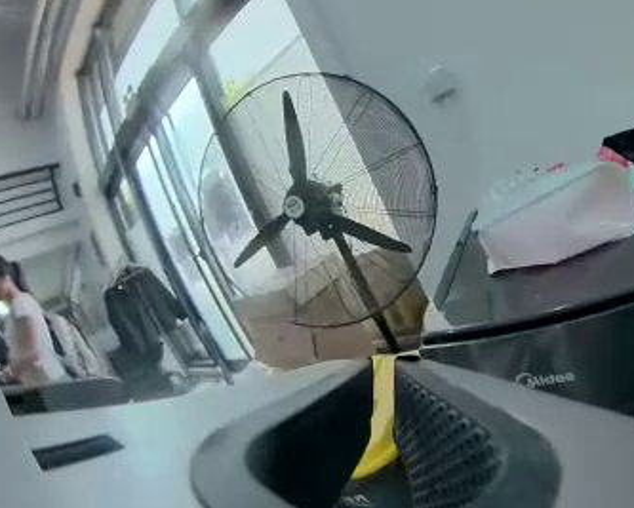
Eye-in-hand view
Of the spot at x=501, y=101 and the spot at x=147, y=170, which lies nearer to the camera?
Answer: The spot at x=501, y=101
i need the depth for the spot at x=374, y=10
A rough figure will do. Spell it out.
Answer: Seventy-nine centimetres
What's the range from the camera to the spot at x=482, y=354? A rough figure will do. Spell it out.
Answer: Twenty-two centimetres
